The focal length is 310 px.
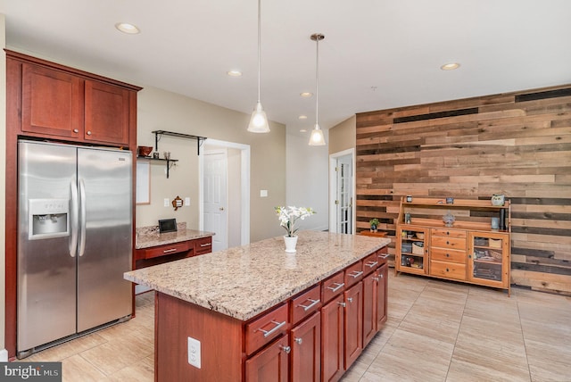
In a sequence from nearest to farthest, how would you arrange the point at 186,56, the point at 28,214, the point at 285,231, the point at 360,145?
the point at 28,214 < the point at 186,56 < the point at 360,145 < the point at 285,231

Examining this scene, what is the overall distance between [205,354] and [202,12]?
2.20 m

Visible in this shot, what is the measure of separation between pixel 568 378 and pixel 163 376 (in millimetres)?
2787

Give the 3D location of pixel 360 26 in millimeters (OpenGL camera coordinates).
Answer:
(585, 1277, -2398)

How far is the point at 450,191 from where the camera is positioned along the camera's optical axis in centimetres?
451

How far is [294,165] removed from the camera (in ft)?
24.6

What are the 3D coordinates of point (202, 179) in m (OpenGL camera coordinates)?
(-1.21, 0.16, -4.54)

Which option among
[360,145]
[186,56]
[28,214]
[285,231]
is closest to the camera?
[28,214]

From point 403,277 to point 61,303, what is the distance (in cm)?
419

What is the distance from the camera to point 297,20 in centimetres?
231

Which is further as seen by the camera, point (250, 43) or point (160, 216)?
point (160, 216)

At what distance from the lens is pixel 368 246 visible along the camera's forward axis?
2.60 meters

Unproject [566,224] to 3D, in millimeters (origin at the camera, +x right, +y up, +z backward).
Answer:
(3476, -414, -3828)

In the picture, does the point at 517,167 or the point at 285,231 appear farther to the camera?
the point at 285,231

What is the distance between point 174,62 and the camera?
3104 millimetres

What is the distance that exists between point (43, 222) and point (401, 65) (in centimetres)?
355

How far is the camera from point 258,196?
554 centimetres

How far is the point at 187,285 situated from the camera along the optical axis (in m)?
1.58

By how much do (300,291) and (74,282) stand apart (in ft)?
7.16

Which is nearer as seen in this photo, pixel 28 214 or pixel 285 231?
pixel 28 214

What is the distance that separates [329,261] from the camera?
2109 millimetres

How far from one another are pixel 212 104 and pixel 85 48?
1966 mm

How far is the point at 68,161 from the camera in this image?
2.58 metres
